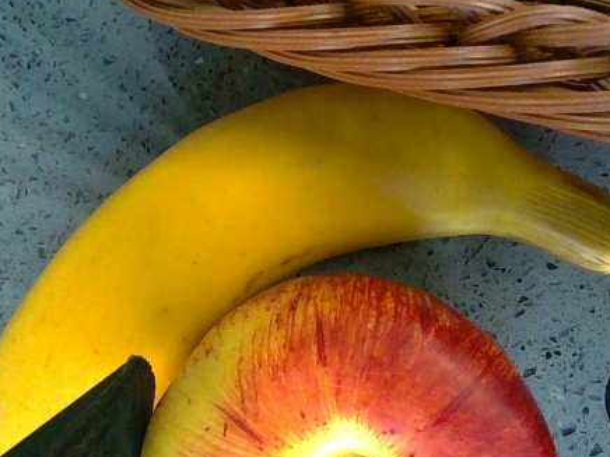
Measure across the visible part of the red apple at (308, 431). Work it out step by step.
True size ≈ 6.2 cm
Edge pixels: (149, 431), (547, 431)
Size in pixels = 547 - 149 = 398 px
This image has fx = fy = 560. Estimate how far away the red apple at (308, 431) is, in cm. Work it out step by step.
Depth = focal length * true size / size in pixels = 560 * 6.2 / 398 = 8.7 cm
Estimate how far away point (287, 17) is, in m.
0.087
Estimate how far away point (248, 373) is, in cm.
8.4
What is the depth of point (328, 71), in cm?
9.0
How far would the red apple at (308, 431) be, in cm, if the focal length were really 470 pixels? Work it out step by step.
Depth = focal length * true size / size in pixels = 470 * 6.2 / 398 = 7.3 cm
